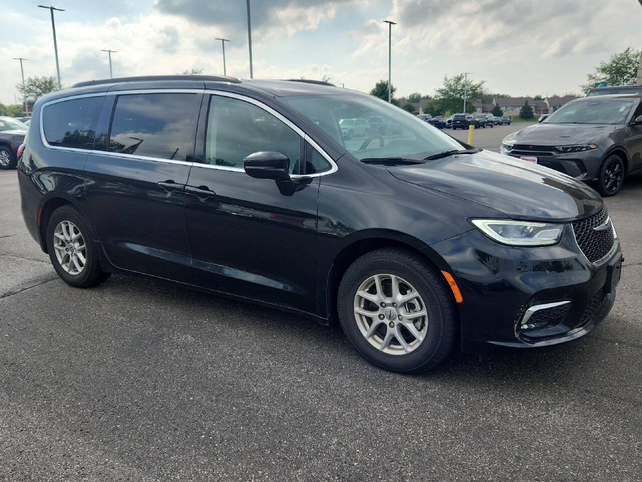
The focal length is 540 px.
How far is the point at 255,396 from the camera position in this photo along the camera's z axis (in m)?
2.95

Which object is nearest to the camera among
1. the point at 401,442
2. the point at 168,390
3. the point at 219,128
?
the point at 401,442

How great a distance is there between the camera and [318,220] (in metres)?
3.22

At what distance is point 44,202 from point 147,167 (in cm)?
135

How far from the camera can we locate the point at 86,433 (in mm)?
2633

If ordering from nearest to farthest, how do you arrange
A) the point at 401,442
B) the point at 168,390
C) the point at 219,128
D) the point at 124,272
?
the point at 401,442, the point at 168,390, the point at 219,128, the point at 124,272

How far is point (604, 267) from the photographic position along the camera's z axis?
9.87 feet

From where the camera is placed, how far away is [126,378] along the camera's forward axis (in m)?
3.18

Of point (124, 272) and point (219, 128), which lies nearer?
point (219, 128)

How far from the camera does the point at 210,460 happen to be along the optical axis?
2416mm

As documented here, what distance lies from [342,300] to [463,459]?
1165 mm

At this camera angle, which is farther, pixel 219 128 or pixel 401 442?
pixel 219 128

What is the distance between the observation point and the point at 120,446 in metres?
2.52

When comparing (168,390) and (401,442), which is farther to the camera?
(168,390)

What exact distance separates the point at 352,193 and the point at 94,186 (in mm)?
2281

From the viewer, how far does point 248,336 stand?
3740 millimetres

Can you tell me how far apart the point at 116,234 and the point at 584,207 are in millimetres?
3343

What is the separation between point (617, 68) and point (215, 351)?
211ft

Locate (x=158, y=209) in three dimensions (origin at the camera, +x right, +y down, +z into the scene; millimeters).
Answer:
(-1176, -227, 3924)

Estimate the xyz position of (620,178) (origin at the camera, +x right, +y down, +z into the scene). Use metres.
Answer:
(4.83, -1.00, 8.73)

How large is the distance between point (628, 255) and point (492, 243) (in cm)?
339

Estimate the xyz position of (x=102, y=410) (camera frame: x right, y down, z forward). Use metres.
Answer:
(-1.14, 0.89, 2.83)

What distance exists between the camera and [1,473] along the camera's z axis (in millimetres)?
2342
